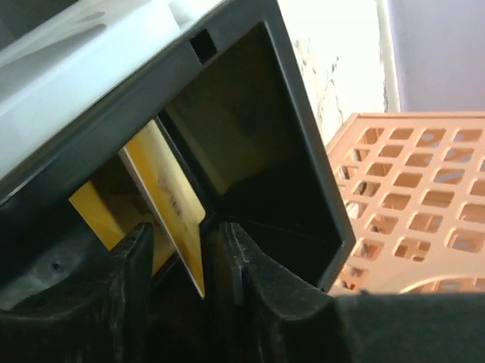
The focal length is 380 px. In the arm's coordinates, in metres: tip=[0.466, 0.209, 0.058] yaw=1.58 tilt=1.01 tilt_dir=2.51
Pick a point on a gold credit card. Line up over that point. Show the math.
Gold credit card: at (146, 155)
Spot straight below the gripper: (137, 215)
Gap right in the picture ≈ 0.006 m
Gap up in the picture ≈ 0.028 m
Picture right, in the arm's axes = (cos(yaw), sin(yaw)) = (cos(1.58), sin(1.58)) = (-0.009, 1.000)
Picture up, in the arm's axes = (-sin(yaw), cos(yaw)) = (-1.000, -0.009)
Move = gap right × picture right + gap up × picture up = 0.006 × (-0.009, 1.000) + 0.028 × (-1.000, -0.009) = (-0.028, 0.006) m
New position = tip + move = (0.466, 0.209) + (-0.028, 0.006) = (0.438, 0.215) m
Length of the move = √((-0.028)² + 0.006²) = 0.029 m
Lined up before the move (within 0.02 m)? 0.029 ≥ 0.02, so no
